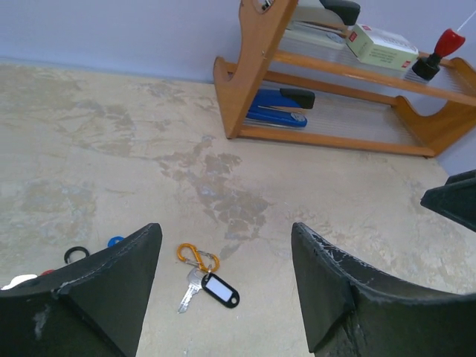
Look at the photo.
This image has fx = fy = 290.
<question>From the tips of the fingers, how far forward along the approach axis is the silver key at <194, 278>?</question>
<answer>5.6 cm forward.</answer>
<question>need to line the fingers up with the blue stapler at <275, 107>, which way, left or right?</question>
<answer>Right!</answer>
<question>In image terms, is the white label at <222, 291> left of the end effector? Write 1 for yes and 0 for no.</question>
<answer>1</answer>
